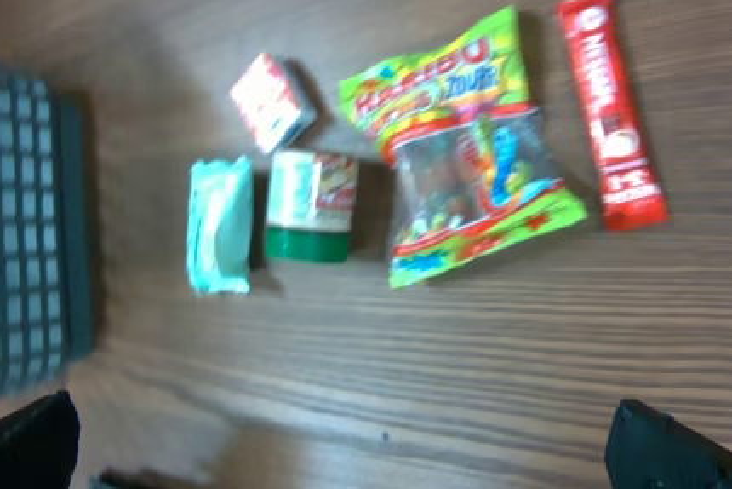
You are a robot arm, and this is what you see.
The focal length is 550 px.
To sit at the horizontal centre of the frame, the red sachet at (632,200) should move left.
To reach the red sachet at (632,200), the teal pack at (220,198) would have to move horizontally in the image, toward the right.
